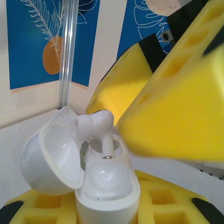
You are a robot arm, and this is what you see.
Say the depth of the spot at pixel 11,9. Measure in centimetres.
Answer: 54.2 centimetres
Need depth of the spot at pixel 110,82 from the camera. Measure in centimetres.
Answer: 12.5 centimetres
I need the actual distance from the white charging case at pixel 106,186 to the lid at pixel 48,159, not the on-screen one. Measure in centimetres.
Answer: 2.2 centimetres
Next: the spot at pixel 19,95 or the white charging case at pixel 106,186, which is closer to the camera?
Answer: the white charging case at pixel 106,186
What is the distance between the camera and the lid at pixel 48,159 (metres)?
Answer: 0.048 metres
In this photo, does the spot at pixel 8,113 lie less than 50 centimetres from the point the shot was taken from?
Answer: no
